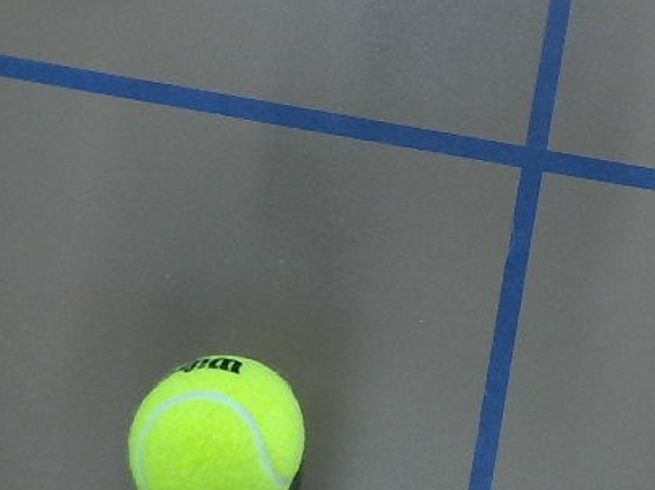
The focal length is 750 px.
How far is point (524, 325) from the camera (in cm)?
34.5
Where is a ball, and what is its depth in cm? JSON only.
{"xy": [215, 439], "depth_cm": 27.9}
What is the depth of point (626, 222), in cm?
34.8
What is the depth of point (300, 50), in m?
0.355
